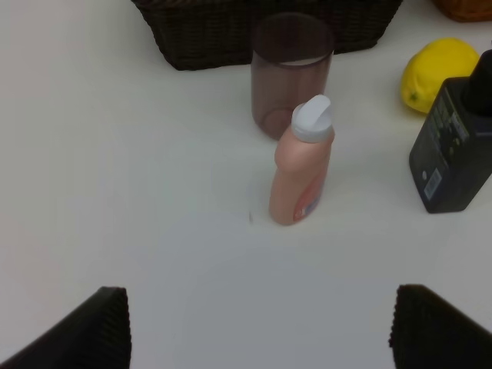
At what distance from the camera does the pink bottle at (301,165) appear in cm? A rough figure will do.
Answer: 30 centimetres
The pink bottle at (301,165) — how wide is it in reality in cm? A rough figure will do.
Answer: 4 centimetres
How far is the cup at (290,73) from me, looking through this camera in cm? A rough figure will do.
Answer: 34 centimetres
